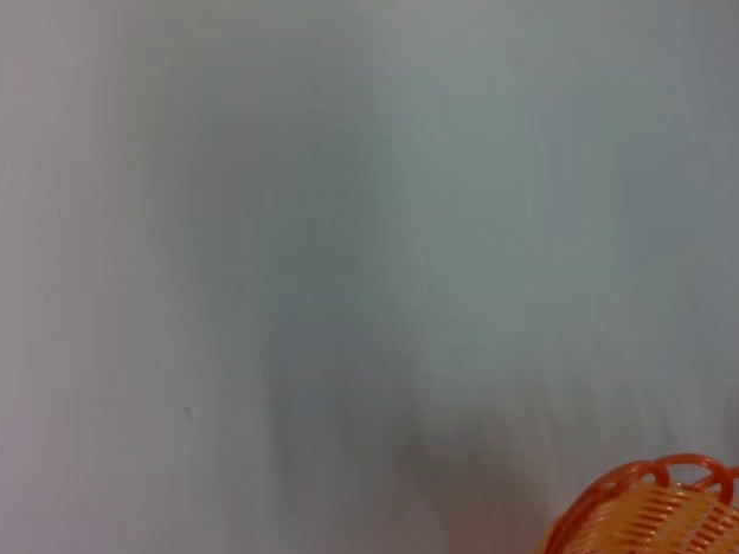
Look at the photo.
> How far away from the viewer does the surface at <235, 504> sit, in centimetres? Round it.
About 20 centimetres
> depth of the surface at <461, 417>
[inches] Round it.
About 10 inches
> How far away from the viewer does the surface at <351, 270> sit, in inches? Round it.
About 10 inches
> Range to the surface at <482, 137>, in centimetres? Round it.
About 31 centimetres
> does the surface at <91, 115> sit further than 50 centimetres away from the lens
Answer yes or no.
No
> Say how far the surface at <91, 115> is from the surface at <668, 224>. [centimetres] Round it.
About 30 centimetres
